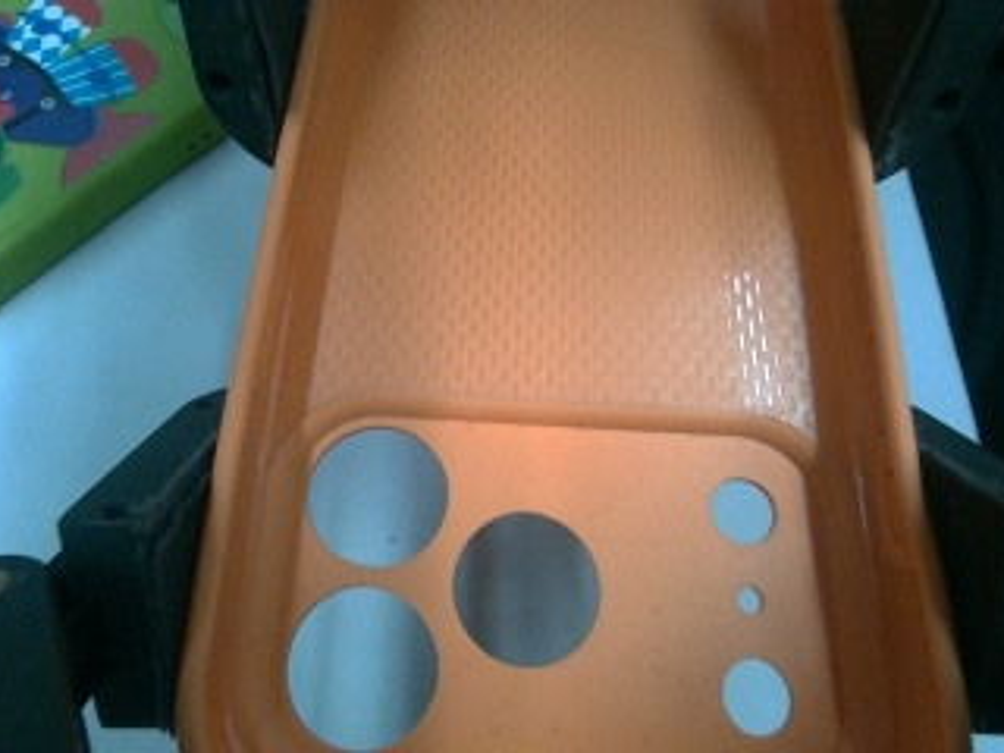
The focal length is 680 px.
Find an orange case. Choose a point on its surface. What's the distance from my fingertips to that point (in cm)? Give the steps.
Where the fingertips would meet: pixel (541, 415), depth ≈ 11.2 cm
Orange case: pixel (569, 287), depth ≈ 7.6 cm
Forward = object depth − fingertip depth = 7.6 − 11.2 = -3.6 cm
Right of the fingertips ≈ 0.0 cm
Down from the fingertips ≈ -1.6 cm
Distance = √(forward² + right² + down²) = √((-3.6)² + 0.0² + (-1.6)²) = 3.9 cm
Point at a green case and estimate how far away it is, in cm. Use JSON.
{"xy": [10, 114], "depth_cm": 15.5}
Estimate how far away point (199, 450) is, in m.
0.06
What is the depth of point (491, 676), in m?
0.06
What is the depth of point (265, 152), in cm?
8.0
